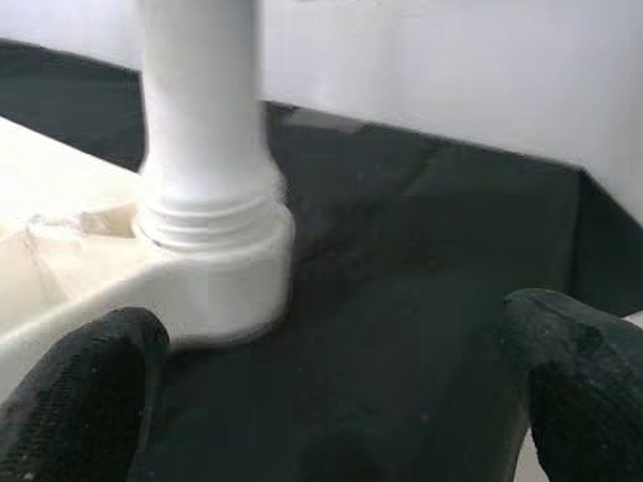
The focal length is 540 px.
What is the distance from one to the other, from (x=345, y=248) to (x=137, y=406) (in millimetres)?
208

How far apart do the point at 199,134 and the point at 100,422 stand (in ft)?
0.396

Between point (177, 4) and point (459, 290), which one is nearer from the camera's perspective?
point (177, 4)

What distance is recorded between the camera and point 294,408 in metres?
0.193

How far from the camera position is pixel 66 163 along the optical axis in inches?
10.08

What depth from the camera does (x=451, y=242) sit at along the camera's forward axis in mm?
294

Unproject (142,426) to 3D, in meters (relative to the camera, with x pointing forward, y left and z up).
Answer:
(0.087, 0.029, -0.031)

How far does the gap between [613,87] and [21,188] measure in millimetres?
353

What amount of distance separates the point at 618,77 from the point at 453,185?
117 mm

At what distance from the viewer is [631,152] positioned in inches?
13.92

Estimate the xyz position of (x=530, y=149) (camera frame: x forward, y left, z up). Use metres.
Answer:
(0.386, -0.146, 0.064)

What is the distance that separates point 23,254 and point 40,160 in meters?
0.104

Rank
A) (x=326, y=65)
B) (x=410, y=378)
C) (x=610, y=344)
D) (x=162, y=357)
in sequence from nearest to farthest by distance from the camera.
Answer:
(x=610, y=344)
(x=162, y=357)
(x=410, y=378)
(x=326, y=65)

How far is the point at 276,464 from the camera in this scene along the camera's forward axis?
17.2 cm

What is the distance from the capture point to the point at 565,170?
0.366 m

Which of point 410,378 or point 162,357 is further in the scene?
point 410,378

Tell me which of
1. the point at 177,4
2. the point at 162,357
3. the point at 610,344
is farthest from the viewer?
the point at 177,4

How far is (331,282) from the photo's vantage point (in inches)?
10.20

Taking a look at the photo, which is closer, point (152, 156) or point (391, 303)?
point (152, 156)

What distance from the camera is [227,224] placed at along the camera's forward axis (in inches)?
7.38

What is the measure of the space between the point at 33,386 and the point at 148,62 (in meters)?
0.126

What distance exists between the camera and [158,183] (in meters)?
0.187

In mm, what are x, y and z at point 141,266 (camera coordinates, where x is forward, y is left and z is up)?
(181, 61, -9)
